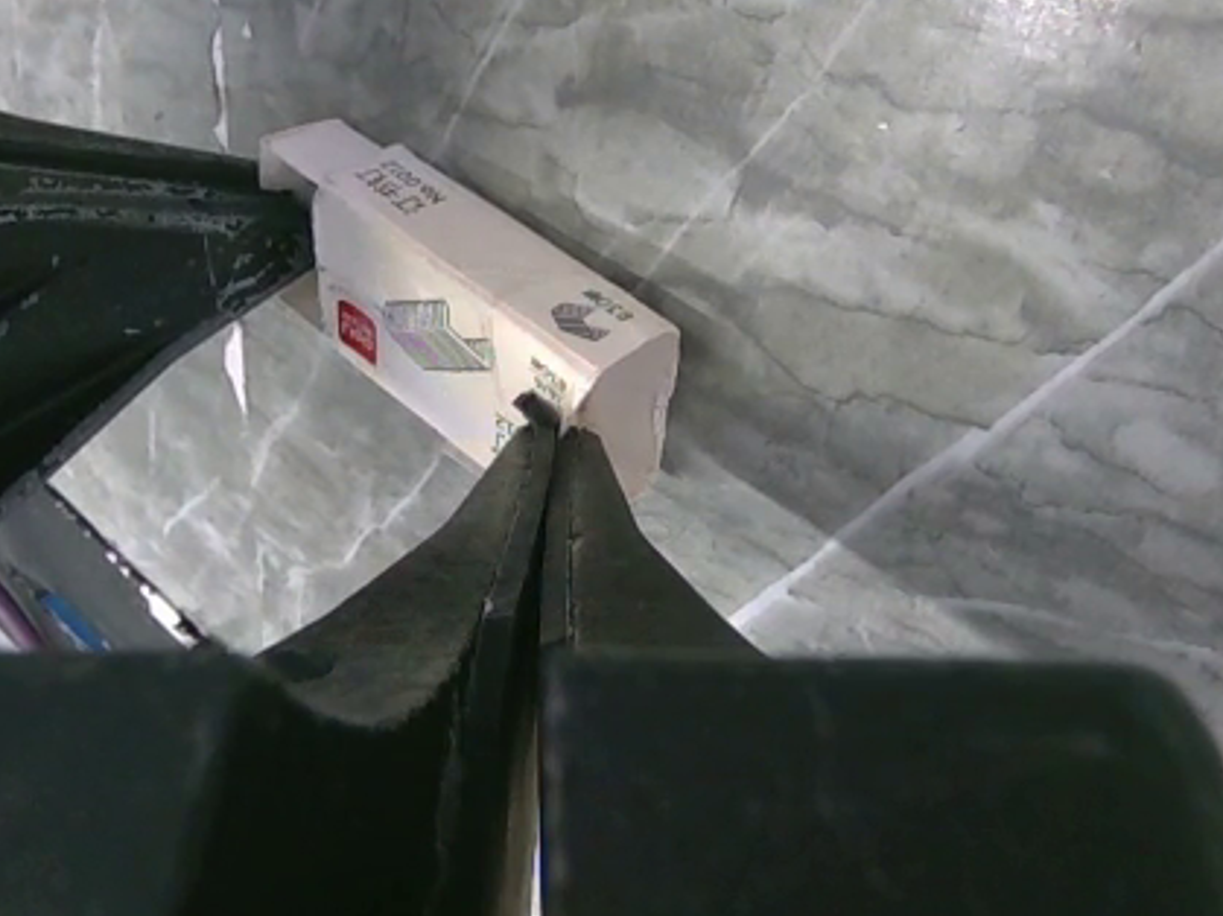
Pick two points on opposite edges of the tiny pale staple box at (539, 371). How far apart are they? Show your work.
Actual span ≈ 5.9 cm
Endpoints: (313, 222), (662, 452)
Span in pixels = √((662 − 313)² + (452 − 222)²) = 418 px
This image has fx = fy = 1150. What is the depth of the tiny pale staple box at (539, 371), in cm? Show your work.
Depth = focal length × actual span ÷ span in pixels = 1150 × 5.9 ÷ 418 = 16.2 cm
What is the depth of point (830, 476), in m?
0.144
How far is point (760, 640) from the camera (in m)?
0.166
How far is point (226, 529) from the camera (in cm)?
27.6
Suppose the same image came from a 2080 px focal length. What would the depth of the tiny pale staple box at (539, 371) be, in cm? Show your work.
Depth = focal length × actual span ÷ span in pixels = 2080 × 5.9 ÷ 418 = 29.4 cm
